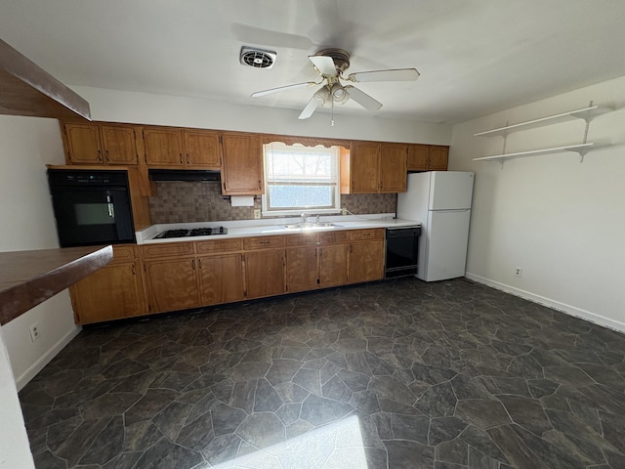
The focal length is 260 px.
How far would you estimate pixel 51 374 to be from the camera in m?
2.16

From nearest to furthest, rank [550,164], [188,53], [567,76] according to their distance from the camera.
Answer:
[188,53], [567,76], [550,164]

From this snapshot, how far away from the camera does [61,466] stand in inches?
57.3

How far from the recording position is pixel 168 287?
9.84 ft

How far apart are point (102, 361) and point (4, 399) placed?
259cm

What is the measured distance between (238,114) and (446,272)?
149 inches

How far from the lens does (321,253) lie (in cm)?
362

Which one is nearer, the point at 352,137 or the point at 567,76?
the point at 567,76

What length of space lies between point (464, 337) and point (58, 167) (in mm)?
4268

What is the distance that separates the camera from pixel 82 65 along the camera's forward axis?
225 centimetres

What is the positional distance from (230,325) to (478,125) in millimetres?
4440

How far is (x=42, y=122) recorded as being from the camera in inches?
97.4

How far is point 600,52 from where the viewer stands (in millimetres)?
2102

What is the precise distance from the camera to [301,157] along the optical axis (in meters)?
3.94

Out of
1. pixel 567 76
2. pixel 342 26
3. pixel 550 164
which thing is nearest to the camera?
pixel 342 26

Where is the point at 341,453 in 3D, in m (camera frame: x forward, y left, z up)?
(1.53, -0.17, -1.27)

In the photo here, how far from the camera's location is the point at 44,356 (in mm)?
2268

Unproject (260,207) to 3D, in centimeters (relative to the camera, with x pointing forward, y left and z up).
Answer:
(380, 76, 39)

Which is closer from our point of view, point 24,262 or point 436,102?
point 24,262

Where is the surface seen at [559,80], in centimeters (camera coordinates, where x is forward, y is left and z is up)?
(263, -247, 154)

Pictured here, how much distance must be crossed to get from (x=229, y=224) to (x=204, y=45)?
216cm

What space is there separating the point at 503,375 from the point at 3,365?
2785 millimetres

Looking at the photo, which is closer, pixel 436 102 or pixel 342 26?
pixel 342 26
